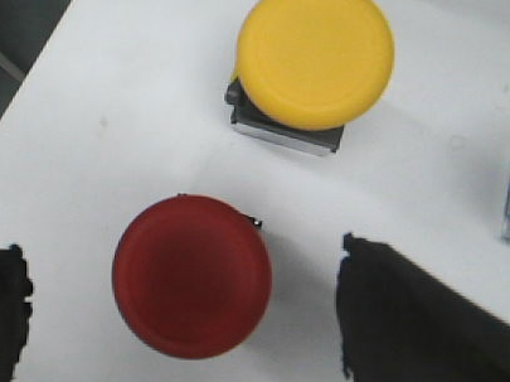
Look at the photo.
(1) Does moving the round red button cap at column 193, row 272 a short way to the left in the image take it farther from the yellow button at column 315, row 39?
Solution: yes
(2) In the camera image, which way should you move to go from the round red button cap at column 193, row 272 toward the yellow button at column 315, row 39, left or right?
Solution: right
